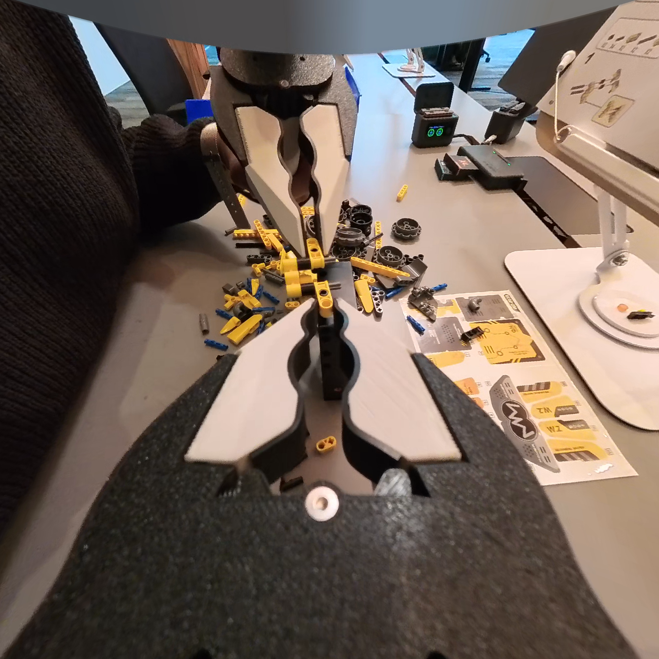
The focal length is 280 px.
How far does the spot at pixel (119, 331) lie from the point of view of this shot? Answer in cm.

28.7 cm

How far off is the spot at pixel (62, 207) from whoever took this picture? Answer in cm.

20.9 cm

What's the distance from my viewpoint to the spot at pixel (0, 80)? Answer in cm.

17.5 cm

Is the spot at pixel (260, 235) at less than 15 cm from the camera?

No

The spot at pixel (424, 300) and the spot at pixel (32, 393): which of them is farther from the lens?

The spot at pixel (424, 300)

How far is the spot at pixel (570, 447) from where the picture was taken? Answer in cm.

21.4 cm

